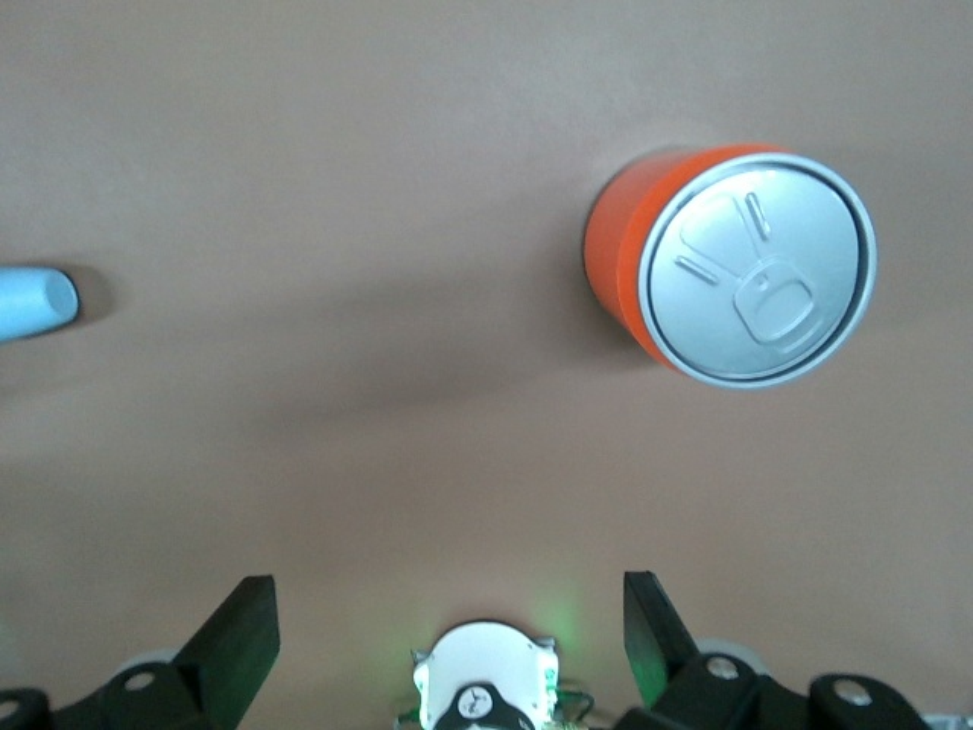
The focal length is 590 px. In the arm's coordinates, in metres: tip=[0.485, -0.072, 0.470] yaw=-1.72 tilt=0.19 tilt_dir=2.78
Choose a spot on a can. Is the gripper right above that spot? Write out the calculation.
Can: pixel (732, 254)
Where the gripper would land: (493, 289)
Error right in the picture ~ 0.169 m
Error up in the picture ~ 0.058 m
Picture right, in the arm's axes = (cos(yaw), sin(yaw)) = (cos(-1.72), sin(-1.72)) = (-0.149, -0.989)
Picture up, in the arm's axes = (-sin(yaw), cos(yaw)) = (0.989, -0.149)
Move = error right * picture right + error up * picture up = 0.169 * (-0.149, -0.989) + 0.058 * (0.989, -0.149) = (0.032, -0.176) m
Target = tip + move = (0.485, -0.072) + (0.032, -0.176) = (0.517, -0.248) m
Distance to move = sqrt(0.032**2 + (-0.176)**2) = 0.179 m
Lined up (within 0.02 m)? 0.179 >= 0.02, so no
